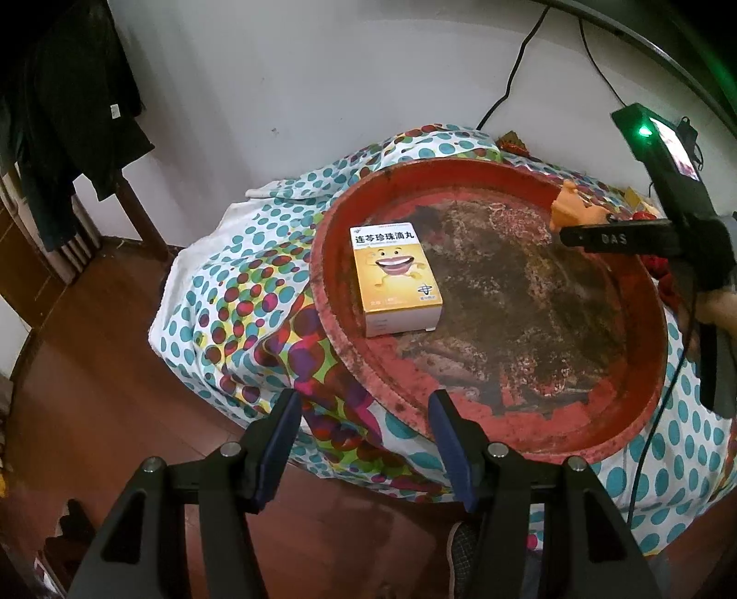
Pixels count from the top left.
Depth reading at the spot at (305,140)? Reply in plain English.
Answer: Around 52.8 cm.
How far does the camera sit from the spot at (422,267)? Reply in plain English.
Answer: Estimated at 19.0 cm.
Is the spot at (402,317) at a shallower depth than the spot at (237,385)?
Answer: Yes.
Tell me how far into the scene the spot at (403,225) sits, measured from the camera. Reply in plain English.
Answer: The depth is 21.6 cm.
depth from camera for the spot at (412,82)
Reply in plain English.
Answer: Around 36.0 cm.
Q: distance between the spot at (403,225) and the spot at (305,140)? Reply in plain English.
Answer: Somewhere around 47.5 cm.
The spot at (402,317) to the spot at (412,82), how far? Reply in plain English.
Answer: That's roughly 45.3 cm.
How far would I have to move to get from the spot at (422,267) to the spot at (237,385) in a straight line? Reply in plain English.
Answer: Approximately 27.5 cm.
